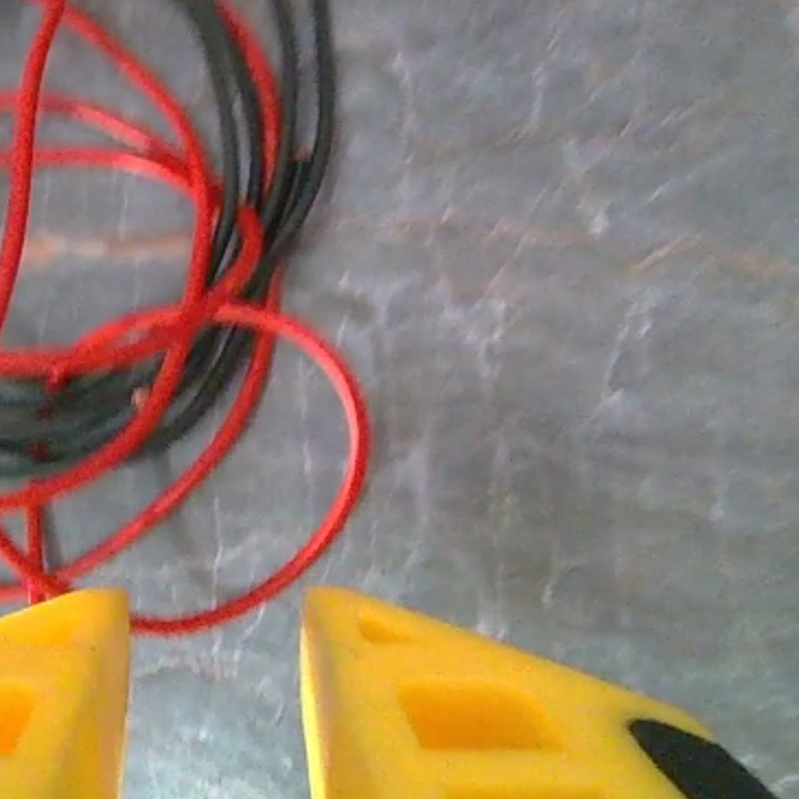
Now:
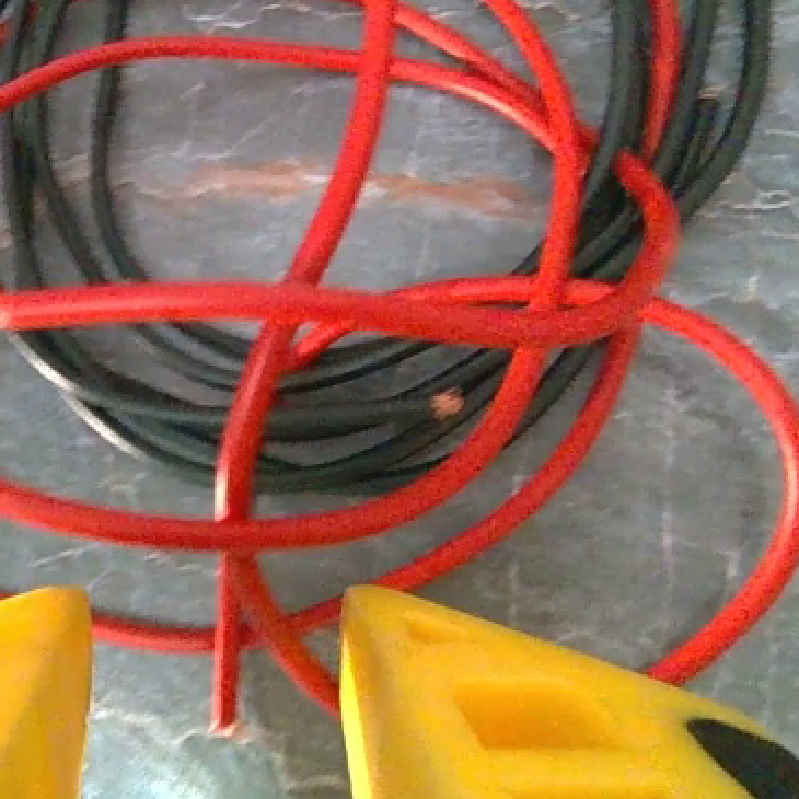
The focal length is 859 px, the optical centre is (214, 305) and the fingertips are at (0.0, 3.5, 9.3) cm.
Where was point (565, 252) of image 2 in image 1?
[201, 281]
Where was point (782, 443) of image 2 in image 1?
[347, 399]
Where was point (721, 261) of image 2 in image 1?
[324, 267]
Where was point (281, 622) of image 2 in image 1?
[46, 570]
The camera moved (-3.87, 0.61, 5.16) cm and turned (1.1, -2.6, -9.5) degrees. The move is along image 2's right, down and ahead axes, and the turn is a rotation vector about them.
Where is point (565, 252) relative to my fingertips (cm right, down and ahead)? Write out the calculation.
Same point in image 1: (201, 281)
Lens distortion: small
Corrected for the turn = (201, 281) rotated by (-1.1, 2.6, 9.5) degrees = (243, 299)
Parallax in x = 243 - 565 = -322 px
Pixels from centre = 243 - 214 = 29 px
Depth = (focal length × move right - pixels from centre × move ahead) / parallax = (859 × (-3.87) - 29 × 5.16) / (-322) = (-3324.33 - 149.64) / (-322) = -3473.97 / (-322) = 10.8 cm
Right of the camera = (x - centre x) × depth / focal length = (565 - 214) × 10.8 / 859 = 4.4 cm
Down from the camera = (y - centre y) × depth / focal length = (252 - 305) × 10.8 / 859 = -0.7 cm
From the fingertips = (right, down, depth) - fingertips = (4.4, -0.7, 10.8) - (0.0, 3.5, 9.3) = (4.4, -4.2, 1.5) cm
Is that point where the fingertips would close? no
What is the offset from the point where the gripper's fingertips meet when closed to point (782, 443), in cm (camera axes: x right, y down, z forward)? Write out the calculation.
Same point in image 1: (347, 399)
Lens distortion: small
Corrected for the turn = (347, 399) rotated by (-1.1, 2.6, 9.5) degrees = (368, 441)
Parallax in x = 368 - 782 = -414 px
Pixels from centre = 368 - 214 = 154 px
Depth = (focal length × move right - pixels from centre × move ahead) / parallax = (859 × (-3.87) - 154 × 5.16) / (-414) = (-3324.33 - 794.64) / (-414) = -4118.97 / (-414) = 9.9 cm
Right of the camera = (x - centre x) × depth / focal length = (782 - 214) × 9.9 / 859 = 6.5 cm
Down from the camera = (y - centre y) × depth / focal length = (443 - 305) × 9.9 / 859 = 1.6 cm
From the fingertips = (right, down, depth) - fingertips = (6.5, 1.6, 9.9) - (0.0, 3.5, 9.3) = (6.5, -1.9, 0.6) cm
Is that point where the fingertips would close? no
